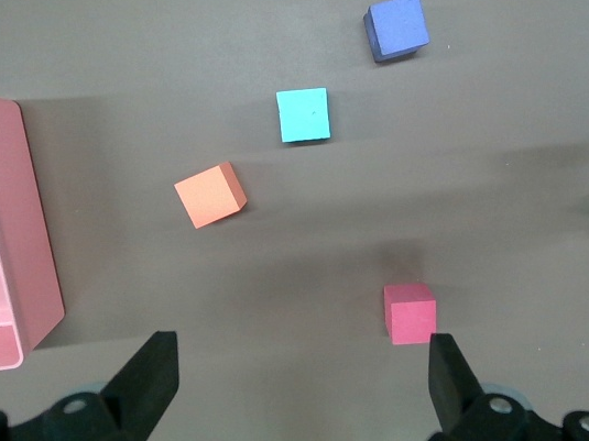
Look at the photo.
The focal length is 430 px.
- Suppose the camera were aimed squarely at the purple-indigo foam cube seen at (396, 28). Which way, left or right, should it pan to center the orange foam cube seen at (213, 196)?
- Left.
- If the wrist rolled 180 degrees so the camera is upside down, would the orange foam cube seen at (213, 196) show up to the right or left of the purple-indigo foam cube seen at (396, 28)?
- Right.
